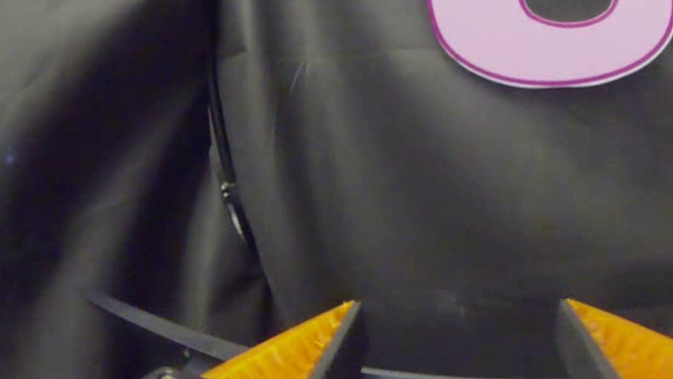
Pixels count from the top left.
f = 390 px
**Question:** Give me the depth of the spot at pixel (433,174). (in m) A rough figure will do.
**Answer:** Its depth is about 0.33 metres.

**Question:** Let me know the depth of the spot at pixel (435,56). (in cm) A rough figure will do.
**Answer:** Around 31 centimetres.

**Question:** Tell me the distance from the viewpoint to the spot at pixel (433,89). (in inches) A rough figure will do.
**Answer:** Estimated at 12 inches.

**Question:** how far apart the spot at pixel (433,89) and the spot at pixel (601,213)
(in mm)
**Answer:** About 196 millimetres, straight-line.

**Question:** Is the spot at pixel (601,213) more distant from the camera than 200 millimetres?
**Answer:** yep

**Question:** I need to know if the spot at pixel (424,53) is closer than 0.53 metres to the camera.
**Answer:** yep

